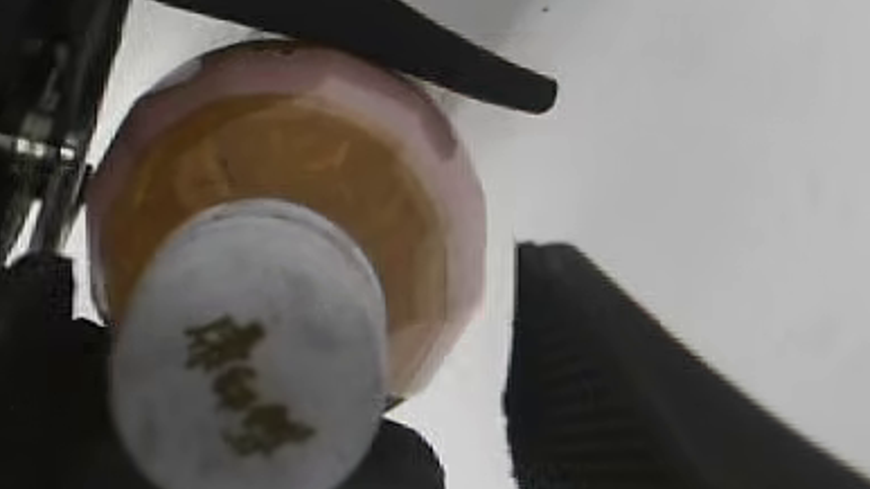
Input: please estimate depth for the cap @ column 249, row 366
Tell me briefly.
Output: Estimated at 10.6 cm.
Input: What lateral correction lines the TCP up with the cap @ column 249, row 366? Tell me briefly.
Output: Should be 0.5 cm to the left.
